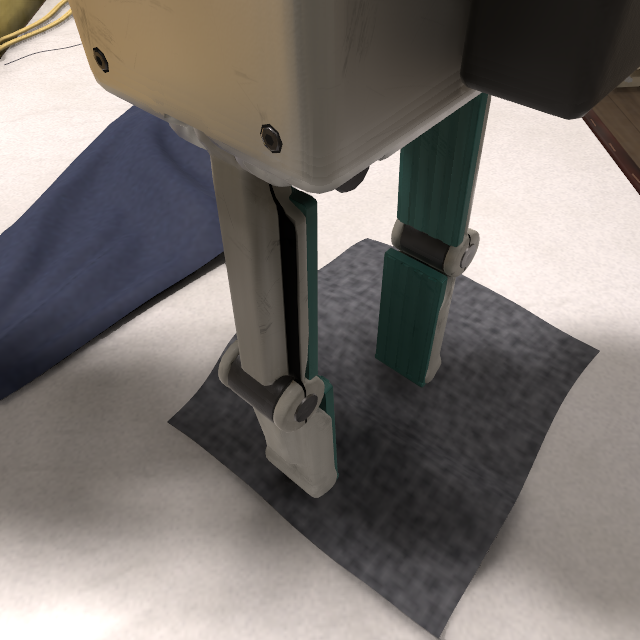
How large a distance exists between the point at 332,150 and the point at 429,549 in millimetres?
157

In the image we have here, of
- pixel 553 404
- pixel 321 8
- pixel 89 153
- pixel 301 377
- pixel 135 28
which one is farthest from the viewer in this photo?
pixel 89 153

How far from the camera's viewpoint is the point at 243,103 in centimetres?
7.9

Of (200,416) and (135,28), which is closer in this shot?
(135,28)

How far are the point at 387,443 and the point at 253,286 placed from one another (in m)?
0.111

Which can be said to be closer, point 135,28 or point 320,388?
point 135,28

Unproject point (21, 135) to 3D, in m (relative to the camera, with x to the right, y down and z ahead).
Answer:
(-0.207, -0.128, 0.393)

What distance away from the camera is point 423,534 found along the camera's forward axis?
0.637 feet

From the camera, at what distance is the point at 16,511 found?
0.678ft

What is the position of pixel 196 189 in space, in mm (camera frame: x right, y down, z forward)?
(-69, -73, 317)

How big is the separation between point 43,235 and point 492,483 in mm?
256

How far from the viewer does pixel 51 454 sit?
0.222 metres

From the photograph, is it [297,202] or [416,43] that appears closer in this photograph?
[416,43]

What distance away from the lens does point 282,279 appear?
122 mm

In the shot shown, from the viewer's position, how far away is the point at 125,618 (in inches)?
7.14

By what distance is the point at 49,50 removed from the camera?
0.491 m

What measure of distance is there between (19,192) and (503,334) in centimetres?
29.3

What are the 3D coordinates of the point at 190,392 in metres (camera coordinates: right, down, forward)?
(-0.055, 0.031, 0.241)

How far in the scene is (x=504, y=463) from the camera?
0.214 metres

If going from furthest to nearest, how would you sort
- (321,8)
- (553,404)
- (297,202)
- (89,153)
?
(89,153) > (553,404) > (297,202) > (321,8)

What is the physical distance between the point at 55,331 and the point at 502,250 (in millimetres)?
224

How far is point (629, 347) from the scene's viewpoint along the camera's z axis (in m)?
0.251

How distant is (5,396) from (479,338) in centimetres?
20.7
